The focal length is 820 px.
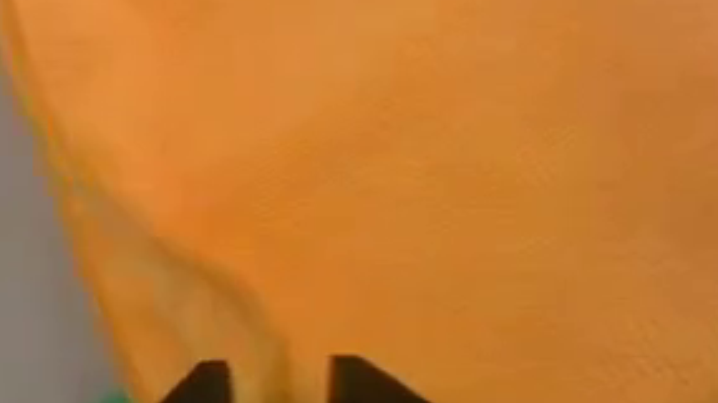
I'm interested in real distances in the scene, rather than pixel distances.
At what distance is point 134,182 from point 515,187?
3.09 inches

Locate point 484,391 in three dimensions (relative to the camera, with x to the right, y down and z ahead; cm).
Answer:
(2.1, 3.3, 14.7)

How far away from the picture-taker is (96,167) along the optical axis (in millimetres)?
179

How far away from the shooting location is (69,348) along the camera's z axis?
0.183 meters

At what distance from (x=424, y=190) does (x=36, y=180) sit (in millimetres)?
102

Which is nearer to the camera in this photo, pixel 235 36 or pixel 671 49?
pixel 671 49

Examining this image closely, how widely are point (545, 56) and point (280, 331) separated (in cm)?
7.3

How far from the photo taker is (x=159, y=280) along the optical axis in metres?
0.169

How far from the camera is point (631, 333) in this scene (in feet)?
0.478

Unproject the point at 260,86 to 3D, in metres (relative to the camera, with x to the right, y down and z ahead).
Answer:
(-0.022, -0.025, 0.181)

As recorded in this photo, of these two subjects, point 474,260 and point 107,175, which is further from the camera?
point 107,175

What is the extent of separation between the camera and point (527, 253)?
0.155 meters

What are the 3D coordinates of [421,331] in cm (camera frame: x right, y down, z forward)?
(1.1, 2.4, 15.4)

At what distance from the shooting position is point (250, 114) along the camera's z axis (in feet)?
0.585

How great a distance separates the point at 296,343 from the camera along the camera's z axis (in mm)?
159

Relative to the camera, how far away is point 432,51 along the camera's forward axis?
175 mm

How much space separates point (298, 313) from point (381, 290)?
0.055ft

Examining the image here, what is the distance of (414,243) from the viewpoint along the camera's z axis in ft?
0.526

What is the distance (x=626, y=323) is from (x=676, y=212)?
0.82 inches

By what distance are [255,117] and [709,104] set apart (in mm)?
84

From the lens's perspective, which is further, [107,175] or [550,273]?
[107,175]
